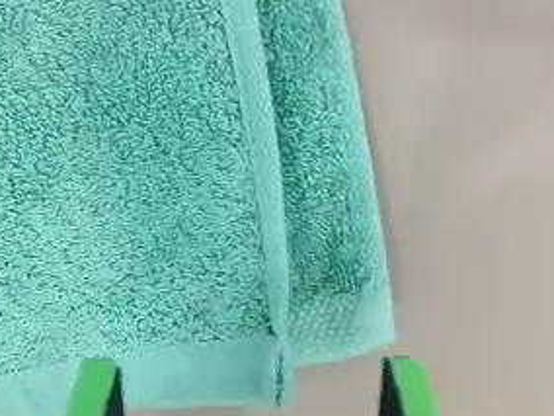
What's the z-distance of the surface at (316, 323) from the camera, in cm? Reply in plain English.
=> The surface at (316, 323) is at a depth of 19.1 cm.
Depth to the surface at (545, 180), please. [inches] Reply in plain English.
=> In camera coordinates, the surface at (545, 180) has a depth of 7.2 in.
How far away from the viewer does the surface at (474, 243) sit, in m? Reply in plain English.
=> Looking through the camera, the surface at (474, 243) is about 0.187 m away.
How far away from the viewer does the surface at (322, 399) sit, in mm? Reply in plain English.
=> From the lens, the surface at (322, 399) is about 202 mm away.
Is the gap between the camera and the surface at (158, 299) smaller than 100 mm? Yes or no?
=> No.
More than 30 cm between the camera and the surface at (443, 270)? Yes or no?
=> No.
